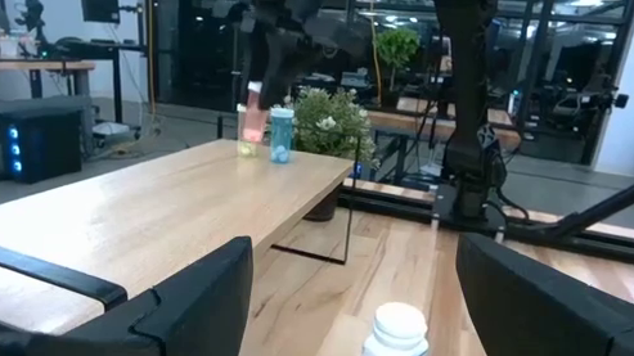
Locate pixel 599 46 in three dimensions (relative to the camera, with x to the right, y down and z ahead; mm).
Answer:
(2858, -1325, 4182)

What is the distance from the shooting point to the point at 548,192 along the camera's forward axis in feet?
11.99

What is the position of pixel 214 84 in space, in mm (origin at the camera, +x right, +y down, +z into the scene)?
(-1100, -1001, 4451)

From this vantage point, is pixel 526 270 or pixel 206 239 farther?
pixel 206 239

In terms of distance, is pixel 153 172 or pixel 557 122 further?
pixel 557 122

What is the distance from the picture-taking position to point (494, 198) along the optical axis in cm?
81.1

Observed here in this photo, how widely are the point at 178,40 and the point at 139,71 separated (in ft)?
1.72

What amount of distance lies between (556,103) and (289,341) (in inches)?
90.65

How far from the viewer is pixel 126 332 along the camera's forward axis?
0.193 feet

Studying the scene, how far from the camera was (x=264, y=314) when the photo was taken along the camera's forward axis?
1.489 feet

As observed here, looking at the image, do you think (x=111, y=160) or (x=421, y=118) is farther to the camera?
(x=111, y=160)

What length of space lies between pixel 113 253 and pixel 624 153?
17.197ft

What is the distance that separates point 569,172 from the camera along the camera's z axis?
172.06 inches

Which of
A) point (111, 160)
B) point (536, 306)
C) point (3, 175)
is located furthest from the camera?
point (111, 160)

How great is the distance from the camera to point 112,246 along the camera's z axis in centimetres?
26.7

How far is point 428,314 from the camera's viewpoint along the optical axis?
0.47 metres

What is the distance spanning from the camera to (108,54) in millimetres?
3484

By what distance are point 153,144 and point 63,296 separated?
11.766 feet

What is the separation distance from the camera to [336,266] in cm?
56.9

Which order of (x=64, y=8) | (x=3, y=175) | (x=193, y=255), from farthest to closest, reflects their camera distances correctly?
(x=64, y=8) → (x=3, y=175) → (x=193, y=255)

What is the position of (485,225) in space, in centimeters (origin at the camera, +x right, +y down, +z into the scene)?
(28.6, 8.1, 70.7)

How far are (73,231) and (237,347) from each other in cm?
23.8

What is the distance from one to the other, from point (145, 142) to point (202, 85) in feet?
3.69
